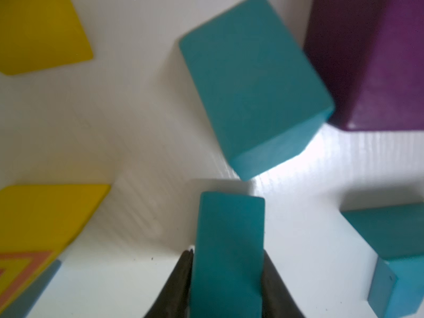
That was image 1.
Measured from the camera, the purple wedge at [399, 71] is 4 centimetres away.
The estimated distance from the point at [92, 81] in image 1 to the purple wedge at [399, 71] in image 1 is 8 centimetres.
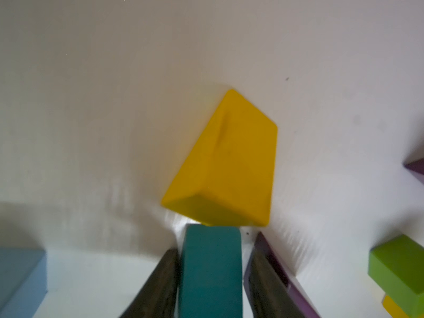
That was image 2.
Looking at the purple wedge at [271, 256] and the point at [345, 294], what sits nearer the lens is the purple wedge at [271, 256].
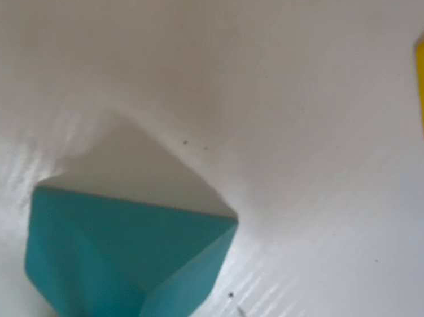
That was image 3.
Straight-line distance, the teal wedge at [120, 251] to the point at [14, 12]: 6 centimetres.
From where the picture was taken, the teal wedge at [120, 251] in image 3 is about 9 centimetres away.
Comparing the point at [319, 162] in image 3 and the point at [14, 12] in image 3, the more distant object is the point at [319, 162] in image 3.
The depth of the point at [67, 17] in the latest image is 8 centimetres.
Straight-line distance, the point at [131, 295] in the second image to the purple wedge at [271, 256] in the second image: 8 centimetres.
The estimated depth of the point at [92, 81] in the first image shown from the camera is 6 centimetres.
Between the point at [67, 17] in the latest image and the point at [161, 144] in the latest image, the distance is 4 centimetres.
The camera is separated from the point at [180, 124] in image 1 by 7 centimetres.
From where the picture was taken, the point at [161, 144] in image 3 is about 10 centimetres away.
